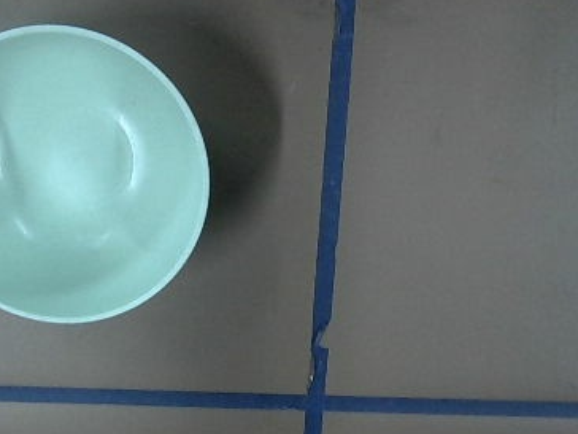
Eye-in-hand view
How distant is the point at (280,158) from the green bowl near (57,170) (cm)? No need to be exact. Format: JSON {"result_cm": 11}
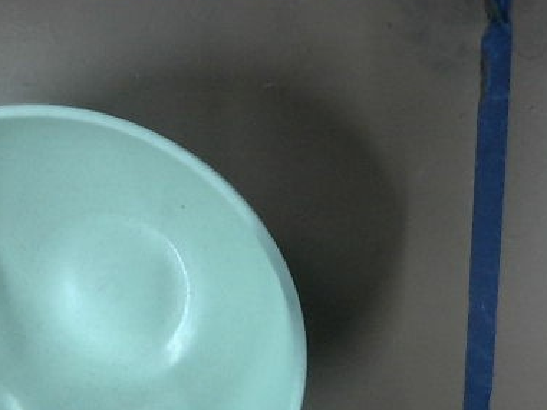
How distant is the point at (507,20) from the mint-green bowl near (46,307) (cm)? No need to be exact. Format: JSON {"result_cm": 18}
